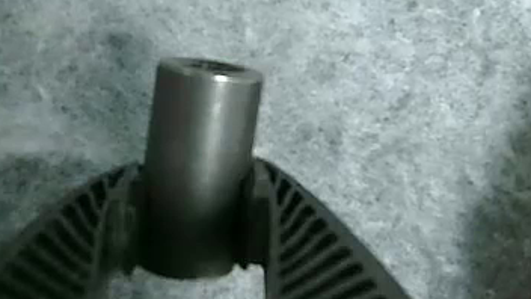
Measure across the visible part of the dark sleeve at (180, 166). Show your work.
Real span ≈ 1.9 cm
Opposite edges: (144, 162), (246, 176)
Span in pixels = sqrt((246 - 144)^2 + (176 - 162)^2) = 103 px
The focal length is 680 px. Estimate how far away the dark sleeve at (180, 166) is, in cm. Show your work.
Depth = focal length * real span / span in pixels = 680 * 1.9 / 103 = 12.5 cm
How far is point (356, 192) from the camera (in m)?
0.178
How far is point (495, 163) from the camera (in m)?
0.191
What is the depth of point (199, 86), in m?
0.118
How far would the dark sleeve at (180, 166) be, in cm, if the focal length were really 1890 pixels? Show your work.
Depth = focal length * real span / span in pixels = 1890 * 1.9 / 103 = 34.9 cm
